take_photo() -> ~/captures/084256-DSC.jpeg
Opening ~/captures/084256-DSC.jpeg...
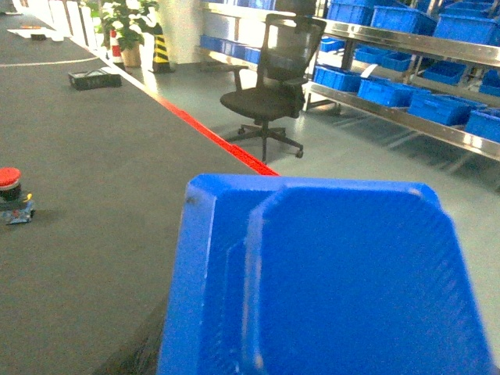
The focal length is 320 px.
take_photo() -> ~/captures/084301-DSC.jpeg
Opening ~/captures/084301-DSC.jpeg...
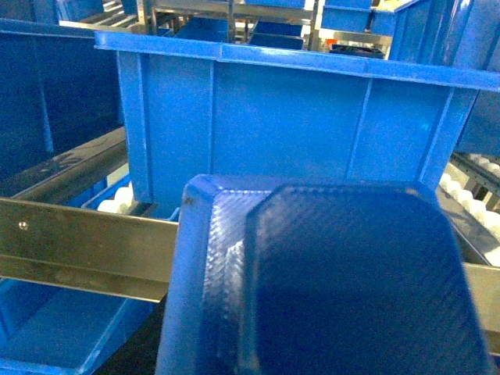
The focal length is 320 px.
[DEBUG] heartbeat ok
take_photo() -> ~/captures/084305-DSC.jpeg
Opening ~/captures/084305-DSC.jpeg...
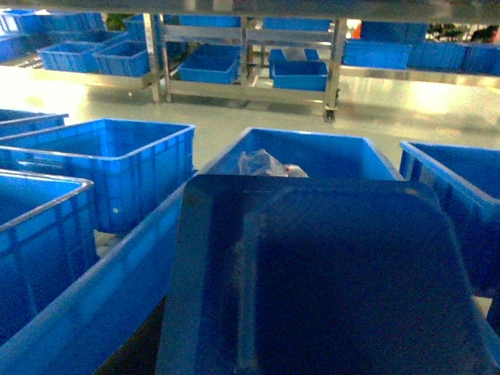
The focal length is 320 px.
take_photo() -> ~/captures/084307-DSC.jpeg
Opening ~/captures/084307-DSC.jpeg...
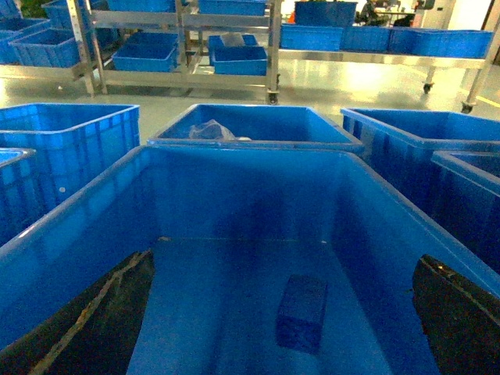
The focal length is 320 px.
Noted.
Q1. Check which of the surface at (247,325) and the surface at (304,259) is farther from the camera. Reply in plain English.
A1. The surface at (304,259) is the farther one.

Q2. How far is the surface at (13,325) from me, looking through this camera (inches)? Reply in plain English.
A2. About 8.1 inches from the camera.

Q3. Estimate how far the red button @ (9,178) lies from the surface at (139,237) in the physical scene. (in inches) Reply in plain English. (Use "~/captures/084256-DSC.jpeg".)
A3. ~7.6 inches

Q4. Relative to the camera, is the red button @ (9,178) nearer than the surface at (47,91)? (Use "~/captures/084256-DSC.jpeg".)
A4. Yes

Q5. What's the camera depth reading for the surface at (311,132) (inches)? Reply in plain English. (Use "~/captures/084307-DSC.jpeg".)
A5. Approximately 33.8 inches.

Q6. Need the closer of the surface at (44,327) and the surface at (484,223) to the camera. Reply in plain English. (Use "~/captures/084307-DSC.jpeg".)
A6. Closer: the surface at (44,327)

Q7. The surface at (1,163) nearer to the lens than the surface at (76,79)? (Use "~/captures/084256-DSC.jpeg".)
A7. Yes

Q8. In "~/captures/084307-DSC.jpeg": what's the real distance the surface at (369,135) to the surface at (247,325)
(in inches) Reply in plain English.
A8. My estimate is 21.4 inches.

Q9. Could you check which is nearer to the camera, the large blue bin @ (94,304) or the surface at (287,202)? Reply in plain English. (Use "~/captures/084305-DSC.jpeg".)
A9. The surface at (287,202) is closer.

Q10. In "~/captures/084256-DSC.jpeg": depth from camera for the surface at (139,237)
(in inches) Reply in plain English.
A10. Depth: 18.4 inches.

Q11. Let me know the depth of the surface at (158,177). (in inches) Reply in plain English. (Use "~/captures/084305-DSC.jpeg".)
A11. Depth: 29.2 inches.

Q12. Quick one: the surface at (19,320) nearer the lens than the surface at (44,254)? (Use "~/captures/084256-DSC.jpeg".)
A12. Yes

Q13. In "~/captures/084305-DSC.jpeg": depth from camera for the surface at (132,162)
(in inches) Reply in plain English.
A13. It's 24.3 inches away.

